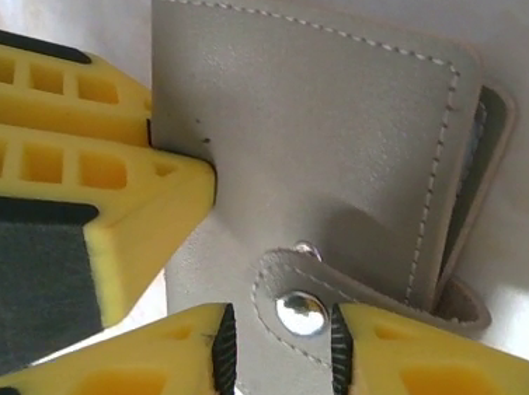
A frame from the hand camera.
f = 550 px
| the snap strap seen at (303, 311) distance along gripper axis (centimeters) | 0.6 |
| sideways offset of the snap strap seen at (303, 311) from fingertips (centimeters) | 0.4 right |
